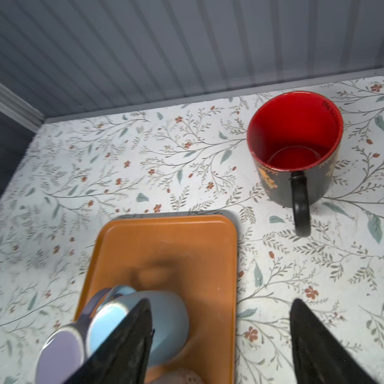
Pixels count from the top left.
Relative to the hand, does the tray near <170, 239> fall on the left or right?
Left.
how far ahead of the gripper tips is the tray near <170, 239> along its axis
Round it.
22 centimetres ahead.
